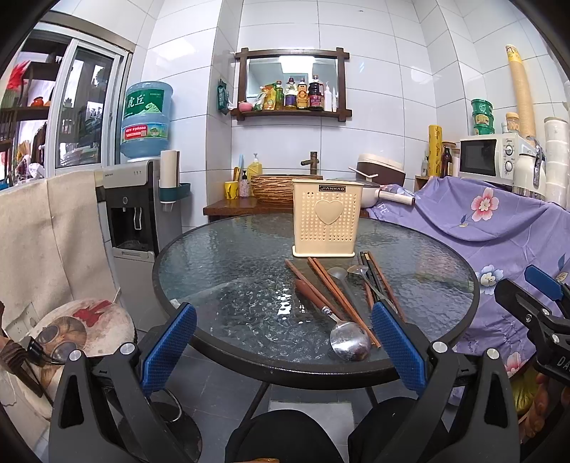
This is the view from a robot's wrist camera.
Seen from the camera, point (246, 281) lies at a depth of 35.3 cm.
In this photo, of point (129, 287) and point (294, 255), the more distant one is point (129, 287).
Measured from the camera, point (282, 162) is 136.3 cm away.
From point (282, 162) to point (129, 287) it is 119.3 cm.
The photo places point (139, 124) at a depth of 72.7 cm.
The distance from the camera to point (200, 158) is 99.8 cm.
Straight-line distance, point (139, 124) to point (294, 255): 91.5 cm.
